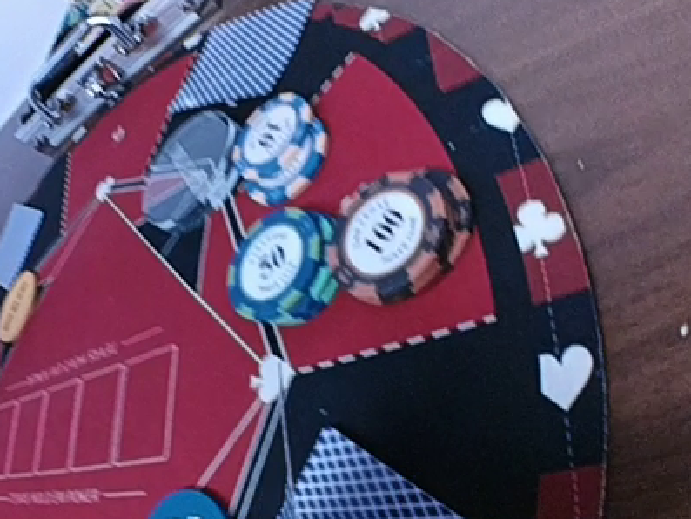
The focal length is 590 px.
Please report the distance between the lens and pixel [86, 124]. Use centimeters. The depth is 40 centimeters.
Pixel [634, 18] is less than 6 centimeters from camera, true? no
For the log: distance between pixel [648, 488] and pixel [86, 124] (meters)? 0.42 meters
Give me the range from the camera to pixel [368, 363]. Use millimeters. The camera is 166 millimeters from pixel [368, 363].
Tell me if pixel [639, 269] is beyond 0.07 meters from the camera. yes
